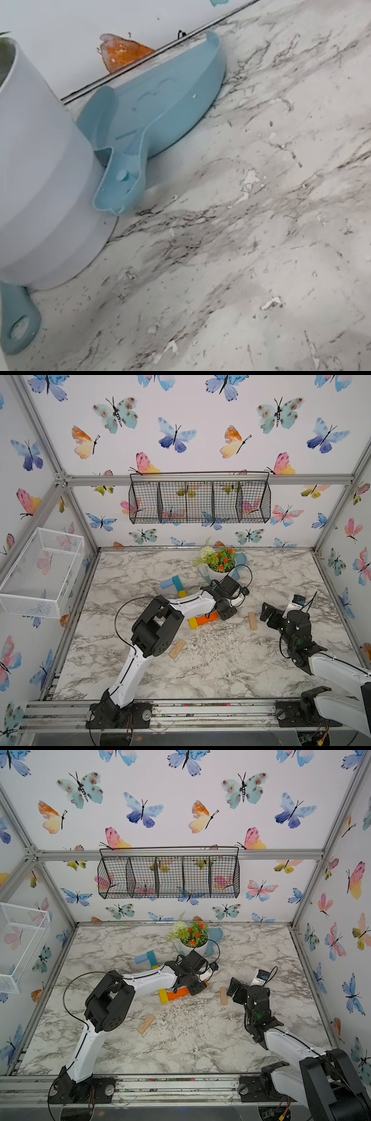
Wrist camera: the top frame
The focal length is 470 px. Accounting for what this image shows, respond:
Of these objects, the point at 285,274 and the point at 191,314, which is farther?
the point at 191,314

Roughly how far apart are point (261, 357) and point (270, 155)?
0.13 m

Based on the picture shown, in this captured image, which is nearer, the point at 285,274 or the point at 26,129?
the point at 285,274

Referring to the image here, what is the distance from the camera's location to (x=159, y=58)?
19.12 inches

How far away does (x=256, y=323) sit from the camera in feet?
0.78

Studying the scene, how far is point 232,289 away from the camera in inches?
10.21

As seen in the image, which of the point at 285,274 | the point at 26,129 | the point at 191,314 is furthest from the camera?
the point at 26,129

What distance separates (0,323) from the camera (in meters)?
0.35

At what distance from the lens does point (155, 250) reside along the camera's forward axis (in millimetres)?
314

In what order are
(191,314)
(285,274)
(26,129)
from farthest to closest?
(26,129), (191,314), (285,274)

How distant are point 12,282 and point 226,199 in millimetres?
153

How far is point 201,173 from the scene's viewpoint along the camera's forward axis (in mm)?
338

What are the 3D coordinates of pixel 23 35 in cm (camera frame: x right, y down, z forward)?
(-15.8, -14.0, 53.5)

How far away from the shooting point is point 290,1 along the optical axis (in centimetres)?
41.8

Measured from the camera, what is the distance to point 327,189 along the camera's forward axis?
26.4 cm

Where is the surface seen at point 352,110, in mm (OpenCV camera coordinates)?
(109, -45, 293)

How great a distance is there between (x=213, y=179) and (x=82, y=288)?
0.11 meters

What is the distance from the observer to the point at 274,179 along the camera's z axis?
11.56 inches

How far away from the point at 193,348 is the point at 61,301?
0.400 ft

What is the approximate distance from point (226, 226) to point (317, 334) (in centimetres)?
9.6

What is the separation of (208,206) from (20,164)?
0.11 metres

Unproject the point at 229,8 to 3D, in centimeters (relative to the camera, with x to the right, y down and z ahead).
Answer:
(5.1, -17.0, 50.3)
